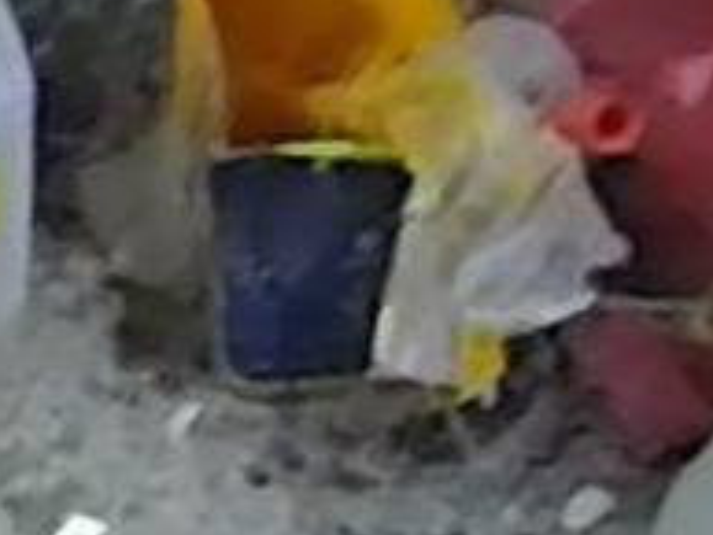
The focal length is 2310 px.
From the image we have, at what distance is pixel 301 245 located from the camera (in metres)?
0.908

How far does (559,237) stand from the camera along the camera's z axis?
81.1 cm

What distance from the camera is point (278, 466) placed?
3.061ft

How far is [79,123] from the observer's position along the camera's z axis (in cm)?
104.8

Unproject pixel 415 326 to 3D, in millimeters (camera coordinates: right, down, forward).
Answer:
(21, 22, 852)

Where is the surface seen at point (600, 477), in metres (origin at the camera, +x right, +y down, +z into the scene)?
(0.096, 0.083, 0.935)

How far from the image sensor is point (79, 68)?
42.39 inches

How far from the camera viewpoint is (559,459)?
943 millimetres

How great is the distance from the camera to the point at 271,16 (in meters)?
1.015

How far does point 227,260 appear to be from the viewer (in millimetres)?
922

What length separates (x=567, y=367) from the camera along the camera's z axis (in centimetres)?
96.6

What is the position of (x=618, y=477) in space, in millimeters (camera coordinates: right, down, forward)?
(102, 83, 932)
